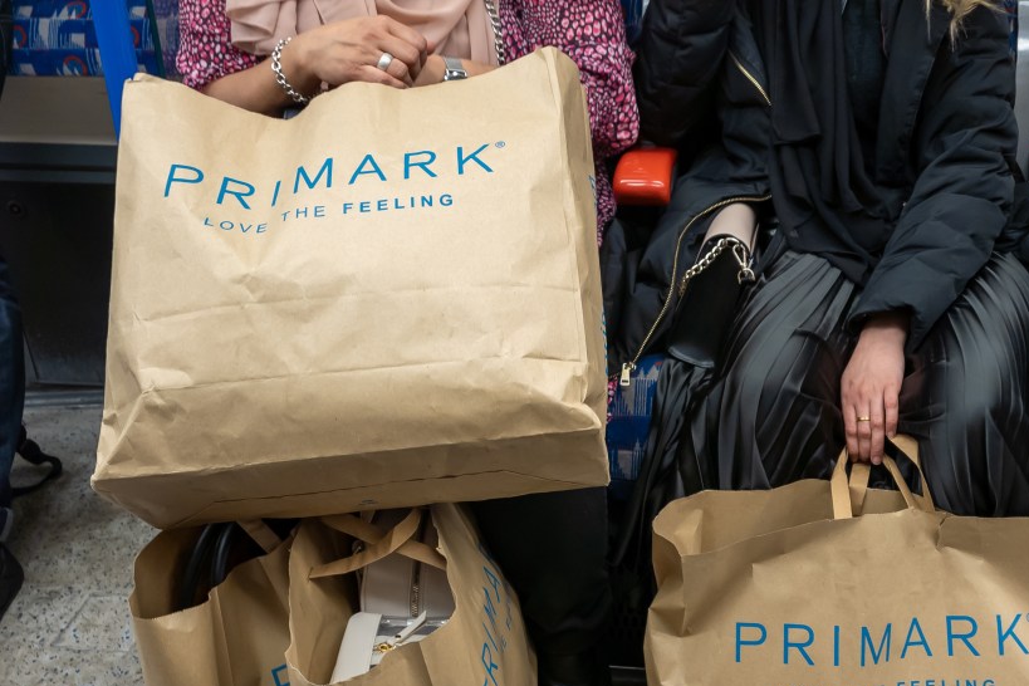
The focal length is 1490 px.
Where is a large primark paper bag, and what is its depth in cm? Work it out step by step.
Position in the image: (353, 302)
Opposite edges: (108, 370), (594, 230)
Size in the image = sqrt((594 - 108)^2 + (370 - 230)^2) = 506 px
True size ≈ 48.1 cm
Depth = focal length * true size / size in the image = 1490 * 48.1 / 506 = 141.6 cm
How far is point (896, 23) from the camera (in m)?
1.87
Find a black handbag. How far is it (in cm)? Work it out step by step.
Position in the image: (710, 300)
Opposite edges: (687, 363), (734, 236)
Size in the image = sqrt((734 - 687)^2 + (363 - 236)^2) = 135 px
True size ≈ 17.0 cm
Depth = focal length * true size / size in the image = 1490 * 17.0 / 135 = 187.6 cm
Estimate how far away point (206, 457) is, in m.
1.40
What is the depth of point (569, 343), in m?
1.41
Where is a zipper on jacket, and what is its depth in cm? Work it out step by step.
Position in the image: (675, 283)
Opposite edges: (620, 381), (730, 197)
Size in the image = sqrt((730 - 620)^2 + (381 - 197)^2) = 214 px
True size ≈ 26.4 cm
Depth = focal length * true size / size in the image = 1490 * 26.4 / 214 = 183.8 cm
